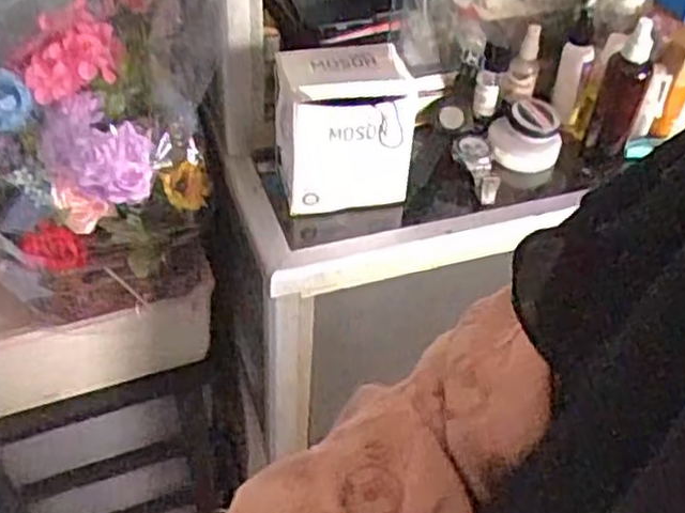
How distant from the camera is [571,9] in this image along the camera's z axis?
0.908 meters

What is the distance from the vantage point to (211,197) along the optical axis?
0.898 metres

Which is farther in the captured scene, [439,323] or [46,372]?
[46,372]

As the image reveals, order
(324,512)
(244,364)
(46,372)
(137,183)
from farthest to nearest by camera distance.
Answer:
(244,364) > (46,372) > (137,183) > (324,512)

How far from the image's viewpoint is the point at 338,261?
77.2 centimetres

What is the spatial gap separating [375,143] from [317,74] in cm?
8.6

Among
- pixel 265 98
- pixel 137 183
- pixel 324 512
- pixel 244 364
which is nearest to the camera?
pixel 324 512

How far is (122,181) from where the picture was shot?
768 millimetres

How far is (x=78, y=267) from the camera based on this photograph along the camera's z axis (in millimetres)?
857

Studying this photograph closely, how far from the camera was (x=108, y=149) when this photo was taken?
0.751 metres

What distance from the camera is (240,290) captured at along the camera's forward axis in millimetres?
1046

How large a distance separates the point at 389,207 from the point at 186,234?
234mm

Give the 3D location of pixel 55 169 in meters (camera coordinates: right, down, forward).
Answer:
(-0.285, -0.087, 0.783)

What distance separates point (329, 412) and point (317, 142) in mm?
349

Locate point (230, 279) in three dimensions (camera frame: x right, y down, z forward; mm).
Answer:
(-145, 30, 1021)

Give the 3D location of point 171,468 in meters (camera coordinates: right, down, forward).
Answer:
(-0.272, 0.338, 1.269)

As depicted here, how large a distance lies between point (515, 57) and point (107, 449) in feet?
2.599

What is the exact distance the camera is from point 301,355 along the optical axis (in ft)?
2.802

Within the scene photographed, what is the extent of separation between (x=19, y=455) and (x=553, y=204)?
77.6cm

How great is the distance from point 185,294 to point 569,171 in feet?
1.590

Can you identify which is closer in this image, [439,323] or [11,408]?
[439,323]

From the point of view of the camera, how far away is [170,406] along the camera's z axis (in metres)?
1.159

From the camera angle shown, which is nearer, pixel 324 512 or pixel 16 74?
pixel 324 512
